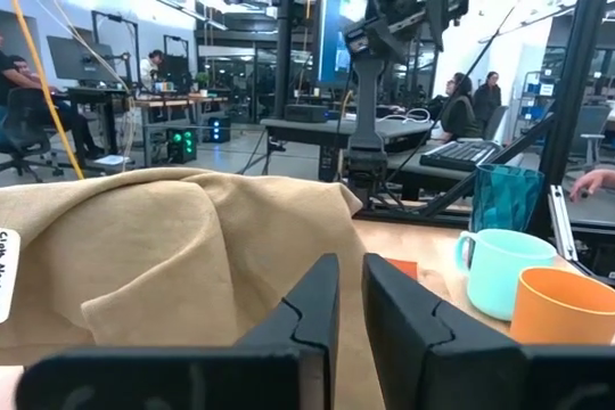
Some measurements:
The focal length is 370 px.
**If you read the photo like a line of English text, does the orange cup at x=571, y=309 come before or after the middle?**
after

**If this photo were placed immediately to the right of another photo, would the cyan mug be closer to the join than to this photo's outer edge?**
no

